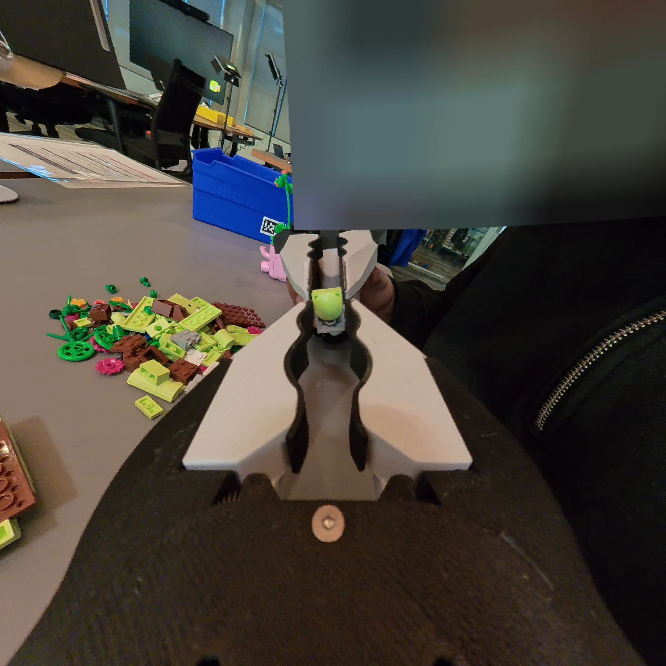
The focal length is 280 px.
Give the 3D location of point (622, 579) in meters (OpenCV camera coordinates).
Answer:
(0.112, 0.095, 0.108)

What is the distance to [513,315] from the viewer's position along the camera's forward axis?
227mm

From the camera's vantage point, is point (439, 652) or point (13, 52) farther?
point (13, 52)

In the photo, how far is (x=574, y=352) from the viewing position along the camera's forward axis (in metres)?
0.162

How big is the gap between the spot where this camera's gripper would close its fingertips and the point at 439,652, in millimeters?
129

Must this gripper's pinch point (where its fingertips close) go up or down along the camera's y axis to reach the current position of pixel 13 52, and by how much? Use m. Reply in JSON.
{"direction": "up", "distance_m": 0.242}

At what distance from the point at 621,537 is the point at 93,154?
875 mm

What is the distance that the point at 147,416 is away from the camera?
17.5 centimetres

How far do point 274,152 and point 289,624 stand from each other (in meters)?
2.197

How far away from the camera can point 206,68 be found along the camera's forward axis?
4.328 metres

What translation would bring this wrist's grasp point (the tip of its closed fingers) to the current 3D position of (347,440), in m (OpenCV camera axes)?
(0.011, 0.099, 0.069)

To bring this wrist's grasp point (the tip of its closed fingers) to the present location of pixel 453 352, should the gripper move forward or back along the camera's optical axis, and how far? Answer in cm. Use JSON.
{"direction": "forward", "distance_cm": 11.5}

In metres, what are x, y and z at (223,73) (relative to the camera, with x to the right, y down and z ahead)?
(-1.145, -2.726, 2.934)

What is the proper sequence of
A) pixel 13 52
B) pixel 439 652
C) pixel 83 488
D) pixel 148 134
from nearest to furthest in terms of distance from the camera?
pixel 439 652, pixel 83 488, pixel 13 52, pixel 148 134

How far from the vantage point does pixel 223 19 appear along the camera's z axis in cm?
475.0

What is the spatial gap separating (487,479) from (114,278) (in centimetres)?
34.0

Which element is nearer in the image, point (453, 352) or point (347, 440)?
point (347, 440)

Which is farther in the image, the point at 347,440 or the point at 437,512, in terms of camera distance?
the point at 347,440

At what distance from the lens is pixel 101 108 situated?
206.4 cm

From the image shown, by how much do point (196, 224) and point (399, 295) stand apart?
366 mm

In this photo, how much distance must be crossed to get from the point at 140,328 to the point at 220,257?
0.214 meters

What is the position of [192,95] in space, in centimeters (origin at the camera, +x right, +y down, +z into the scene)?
(-93.3, -157.7, 185.9)

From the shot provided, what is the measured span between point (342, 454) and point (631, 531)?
149 mm

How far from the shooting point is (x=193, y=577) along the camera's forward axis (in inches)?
1.72

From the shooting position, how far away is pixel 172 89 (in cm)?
167.7

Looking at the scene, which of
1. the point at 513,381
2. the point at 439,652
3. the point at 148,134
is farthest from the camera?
the point at 148,134

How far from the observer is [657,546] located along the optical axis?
3.98 inches
